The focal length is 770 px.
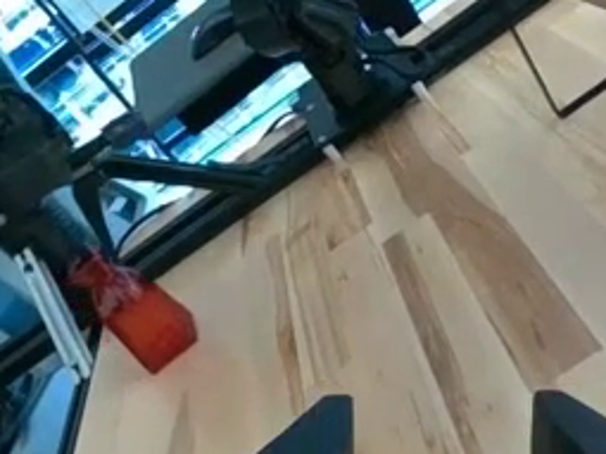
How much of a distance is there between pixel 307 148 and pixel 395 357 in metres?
0.370

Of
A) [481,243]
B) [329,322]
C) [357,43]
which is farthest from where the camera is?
[357,43]

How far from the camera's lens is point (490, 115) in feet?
2.143

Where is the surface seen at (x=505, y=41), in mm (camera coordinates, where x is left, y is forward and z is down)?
(-199, 753, -180)

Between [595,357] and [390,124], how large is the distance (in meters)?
0.431

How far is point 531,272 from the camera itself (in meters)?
0.459

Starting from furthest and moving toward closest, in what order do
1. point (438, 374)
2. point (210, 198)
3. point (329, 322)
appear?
point (210, 198) > point (329, 322) > point (438, 374)

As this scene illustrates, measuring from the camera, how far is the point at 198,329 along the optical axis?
69.1 centimetres

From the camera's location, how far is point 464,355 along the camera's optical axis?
44.1 cm

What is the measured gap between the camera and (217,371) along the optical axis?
612 mm

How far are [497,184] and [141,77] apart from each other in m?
1.018

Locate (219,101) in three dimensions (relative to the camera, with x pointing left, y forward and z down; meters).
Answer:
(0.118, 1.173, -0.183)

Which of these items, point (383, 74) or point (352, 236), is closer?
point (352, 236)

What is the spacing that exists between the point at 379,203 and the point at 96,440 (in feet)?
1.019

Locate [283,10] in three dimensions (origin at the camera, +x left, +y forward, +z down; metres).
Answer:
(0.015, 0.719, -0.194)

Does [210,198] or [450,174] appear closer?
[450,174]

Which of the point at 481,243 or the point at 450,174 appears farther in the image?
the point at 450,174

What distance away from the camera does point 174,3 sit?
3.583 metres

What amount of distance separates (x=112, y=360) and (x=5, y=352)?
22.9 cm

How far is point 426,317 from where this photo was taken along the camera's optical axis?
0.491m

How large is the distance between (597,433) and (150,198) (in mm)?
981

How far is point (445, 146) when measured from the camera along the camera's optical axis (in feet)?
2.159

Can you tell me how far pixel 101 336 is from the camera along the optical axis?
82.2cm
